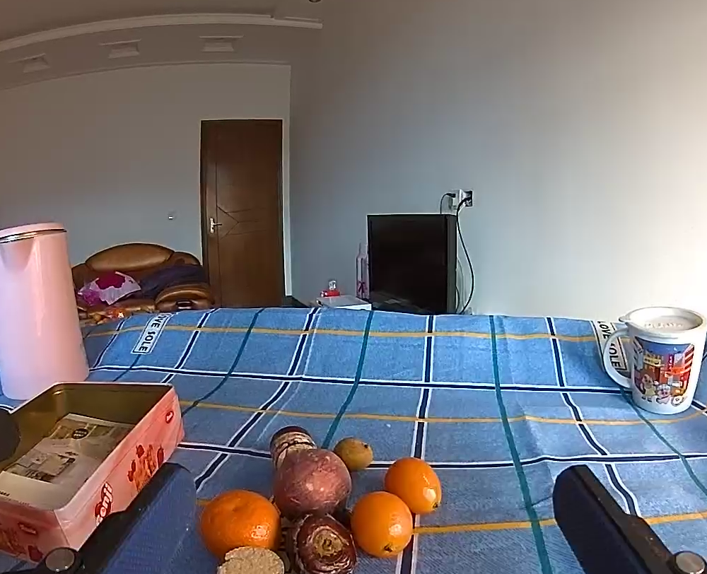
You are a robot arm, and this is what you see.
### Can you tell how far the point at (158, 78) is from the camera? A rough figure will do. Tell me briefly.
13 ft.

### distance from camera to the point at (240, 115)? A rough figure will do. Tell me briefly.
14 ft, roughly.

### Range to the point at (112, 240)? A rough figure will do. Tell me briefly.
Roughly 13 ft from the viewpoint.

